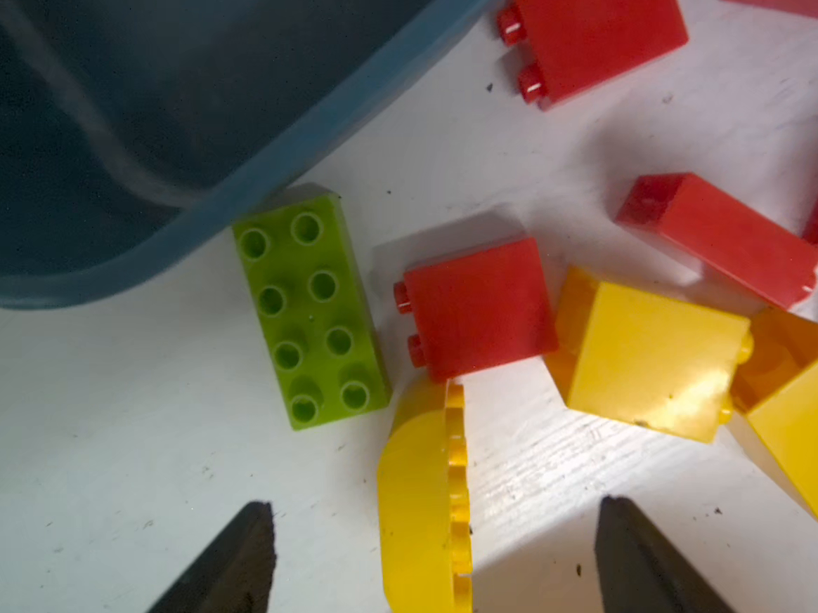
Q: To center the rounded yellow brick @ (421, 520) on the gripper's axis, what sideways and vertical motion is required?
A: Left: 0.5 cm, then down: 2.4 cm.
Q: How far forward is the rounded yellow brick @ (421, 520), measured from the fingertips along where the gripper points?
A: 1.8 cm.
